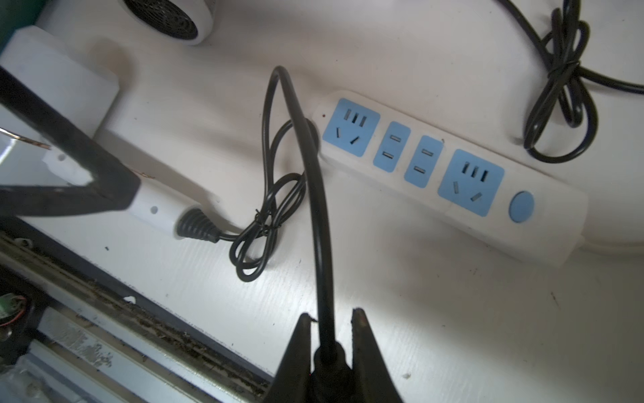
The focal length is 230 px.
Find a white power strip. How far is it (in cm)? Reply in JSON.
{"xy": [452, 168], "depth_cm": 15.7}
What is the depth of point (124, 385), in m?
0.195
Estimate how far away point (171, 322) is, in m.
0.202
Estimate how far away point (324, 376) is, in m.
0.064
